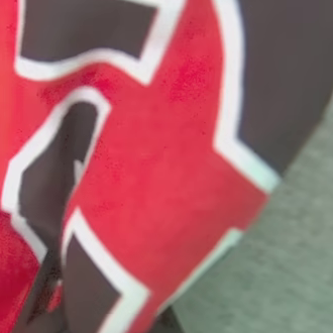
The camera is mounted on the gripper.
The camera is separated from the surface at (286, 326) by 107 mm.
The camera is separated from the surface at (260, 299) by 106 mm.
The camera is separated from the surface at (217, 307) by 105 mm.
